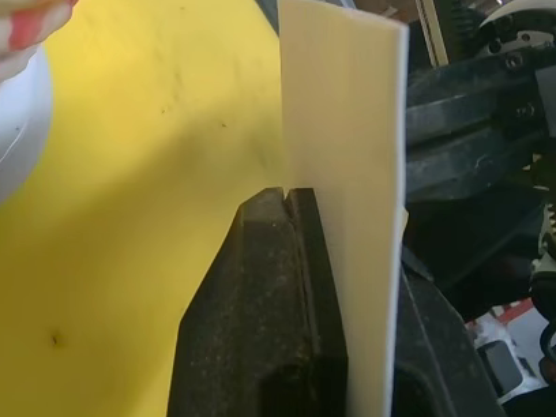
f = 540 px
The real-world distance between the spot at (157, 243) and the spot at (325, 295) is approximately 5.3 inches.
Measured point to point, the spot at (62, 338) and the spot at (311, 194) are 3.6 inches apart.
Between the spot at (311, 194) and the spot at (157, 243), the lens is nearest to the spot at (311, 194).
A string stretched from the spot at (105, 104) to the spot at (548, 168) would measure 6.0 inches.
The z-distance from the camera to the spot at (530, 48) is 5.7 inches.
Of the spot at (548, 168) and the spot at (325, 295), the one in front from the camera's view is the spot at (325, 295).
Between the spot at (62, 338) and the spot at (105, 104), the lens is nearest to the spot at (62, 338).
